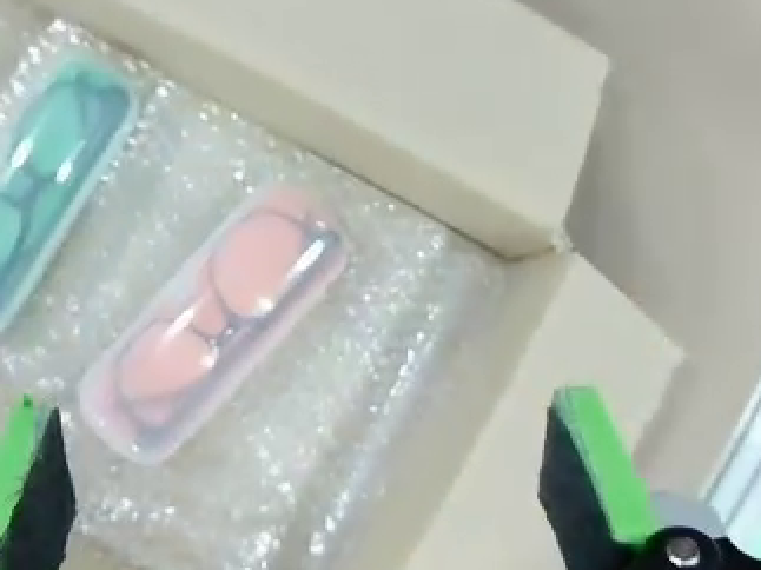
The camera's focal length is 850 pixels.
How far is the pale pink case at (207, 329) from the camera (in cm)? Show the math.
Actual size ≈ 17.1 cm
Edges: (104, 441), (321, 208)
Size in the image = sqrt((321 - 104)^2 + (441 - 208)^2) = 318 px
Depth = focal length * actual size / size in the image = 850 * 17.1 / 318 = 45.7 cm
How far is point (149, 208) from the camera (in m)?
0.46
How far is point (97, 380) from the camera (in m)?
0.45
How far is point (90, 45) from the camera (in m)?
0.48
